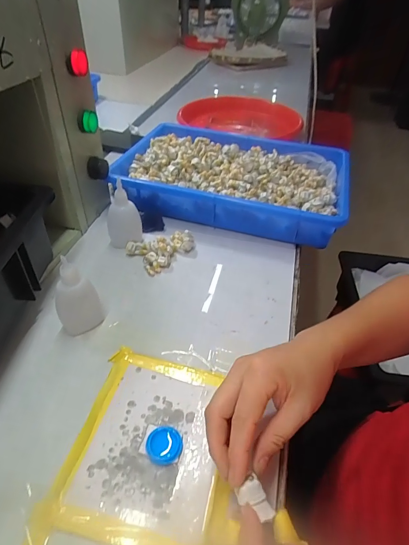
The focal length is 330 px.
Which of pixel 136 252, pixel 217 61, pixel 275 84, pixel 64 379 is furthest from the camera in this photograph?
pixel 275 84

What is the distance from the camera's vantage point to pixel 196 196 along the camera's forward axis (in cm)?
48.1

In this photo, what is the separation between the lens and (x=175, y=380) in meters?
0.33

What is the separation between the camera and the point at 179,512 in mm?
248

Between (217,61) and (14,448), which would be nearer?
(14,448)

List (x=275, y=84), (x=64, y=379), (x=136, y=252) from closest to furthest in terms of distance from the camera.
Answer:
(x=64, y=379), (x=136, y=252), (x=275, y=84)

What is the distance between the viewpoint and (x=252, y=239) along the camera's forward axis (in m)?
0.50

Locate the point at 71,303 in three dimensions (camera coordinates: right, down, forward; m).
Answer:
(-0.137, 0.032, 0.342)

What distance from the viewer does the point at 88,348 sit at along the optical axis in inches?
13.78

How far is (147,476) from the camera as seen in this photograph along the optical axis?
26.3 cm

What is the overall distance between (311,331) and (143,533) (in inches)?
8.18

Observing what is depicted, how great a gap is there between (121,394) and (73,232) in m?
0.27

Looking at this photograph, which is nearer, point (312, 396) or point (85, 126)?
point (312, 396)

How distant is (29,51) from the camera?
12.93 inches

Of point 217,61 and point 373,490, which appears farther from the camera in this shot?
point 217,61

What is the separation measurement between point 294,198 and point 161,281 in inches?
9.86

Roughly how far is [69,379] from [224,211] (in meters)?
0.30

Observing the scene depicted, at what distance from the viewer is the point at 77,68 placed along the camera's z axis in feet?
1.29

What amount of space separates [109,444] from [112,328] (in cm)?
12.2

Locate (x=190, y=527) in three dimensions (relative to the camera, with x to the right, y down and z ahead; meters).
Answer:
(-0.010, 0.186, 0.241)

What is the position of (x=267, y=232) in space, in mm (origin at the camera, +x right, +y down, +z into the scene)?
(95, -59, 498)

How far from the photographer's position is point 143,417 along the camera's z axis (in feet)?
0.97

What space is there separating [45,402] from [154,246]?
231 millimetres
